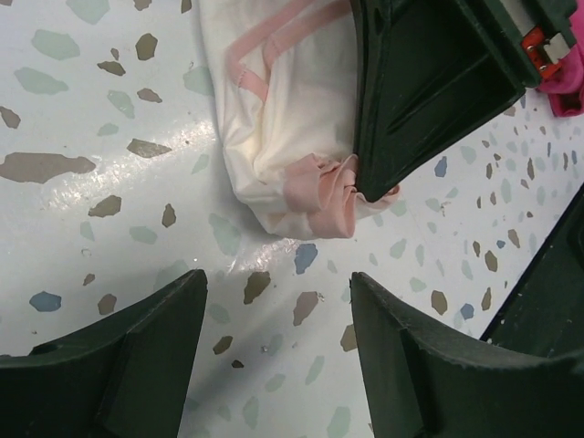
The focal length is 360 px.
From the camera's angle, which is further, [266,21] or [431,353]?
[266,21]

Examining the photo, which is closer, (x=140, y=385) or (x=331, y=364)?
(x=140, y=385)

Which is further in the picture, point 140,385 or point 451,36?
point 451,36

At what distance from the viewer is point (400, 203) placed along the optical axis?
0.235 metres

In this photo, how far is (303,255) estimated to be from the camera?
19.3 centimetres

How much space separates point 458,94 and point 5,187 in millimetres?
185

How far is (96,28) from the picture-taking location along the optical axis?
15.1 centimetres

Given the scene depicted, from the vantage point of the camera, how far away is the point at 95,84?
0.488 ft

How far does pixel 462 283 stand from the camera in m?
0.260

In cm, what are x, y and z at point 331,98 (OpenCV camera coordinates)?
(1.8, -6.7, 19.3)

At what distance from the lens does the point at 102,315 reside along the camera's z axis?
5.59 inches

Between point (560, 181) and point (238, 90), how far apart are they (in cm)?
34.7

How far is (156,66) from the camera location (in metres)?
0.162

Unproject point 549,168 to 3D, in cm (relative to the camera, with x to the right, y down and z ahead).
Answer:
(24.8, -5.3, 34.7)

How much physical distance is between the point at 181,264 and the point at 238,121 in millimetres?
75

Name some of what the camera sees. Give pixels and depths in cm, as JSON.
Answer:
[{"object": "speckled white table", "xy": [101, 109], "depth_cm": 14.9}]

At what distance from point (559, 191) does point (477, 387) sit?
0.389 m

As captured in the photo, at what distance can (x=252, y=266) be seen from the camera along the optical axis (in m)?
0.177
